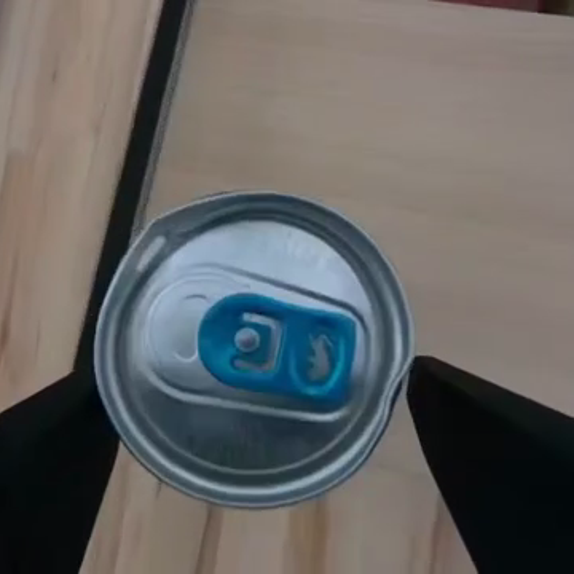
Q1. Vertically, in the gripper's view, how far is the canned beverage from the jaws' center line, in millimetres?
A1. 18 up

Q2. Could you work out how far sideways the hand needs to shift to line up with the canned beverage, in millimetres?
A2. 5 left

